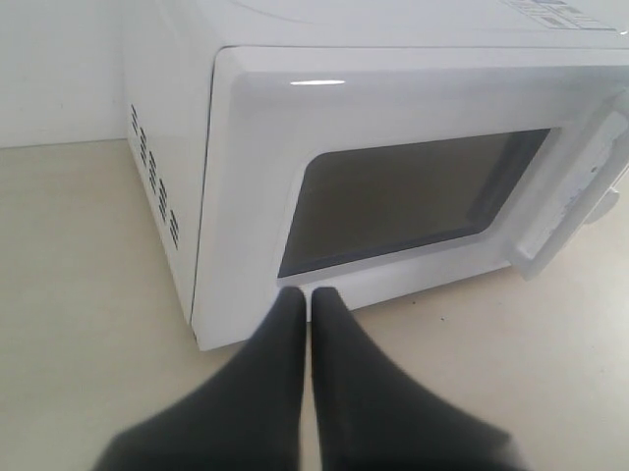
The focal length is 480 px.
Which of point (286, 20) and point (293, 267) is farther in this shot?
point (293, 267)

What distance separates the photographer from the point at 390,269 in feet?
1.416

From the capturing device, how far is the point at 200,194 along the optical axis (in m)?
0.307

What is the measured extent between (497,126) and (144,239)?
0.340m

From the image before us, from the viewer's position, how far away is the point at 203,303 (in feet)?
1.133

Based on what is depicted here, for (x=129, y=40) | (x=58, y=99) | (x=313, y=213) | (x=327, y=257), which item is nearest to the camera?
(x=313, y=213)

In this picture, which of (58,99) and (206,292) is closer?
(206,292)

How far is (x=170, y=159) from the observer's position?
0.373 m

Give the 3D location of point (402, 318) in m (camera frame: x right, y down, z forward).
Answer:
(0.088, 0.102, 0.474)

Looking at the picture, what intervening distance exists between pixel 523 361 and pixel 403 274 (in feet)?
0.476

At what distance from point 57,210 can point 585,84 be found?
1.563 feet

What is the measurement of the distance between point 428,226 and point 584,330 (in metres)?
0.231

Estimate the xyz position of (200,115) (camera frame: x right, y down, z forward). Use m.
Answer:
(-0.064, -0.057, 0.278)

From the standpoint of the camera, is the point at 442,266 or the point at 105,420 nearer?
the point at 105,420

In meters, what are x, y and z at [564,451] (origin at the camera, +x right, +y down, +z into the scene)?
(0.207, 0.196, 0.402)

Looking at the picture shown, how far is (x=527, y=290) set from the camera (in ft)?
1.774

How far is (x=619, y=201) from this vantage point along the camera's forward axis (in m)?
0.731

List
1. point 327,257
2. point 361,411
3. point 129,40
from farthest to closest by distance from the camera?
point 129,40
point 327,257
point 361,411

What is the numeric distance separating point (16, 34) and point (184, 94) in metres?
0.265

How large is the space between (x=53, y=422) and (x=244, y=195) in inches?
8.60

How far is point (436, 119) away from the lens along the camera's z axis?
0.297m

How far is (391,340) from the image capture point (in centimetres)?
45.1

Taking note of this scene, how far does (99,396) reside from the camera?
0.360 meters
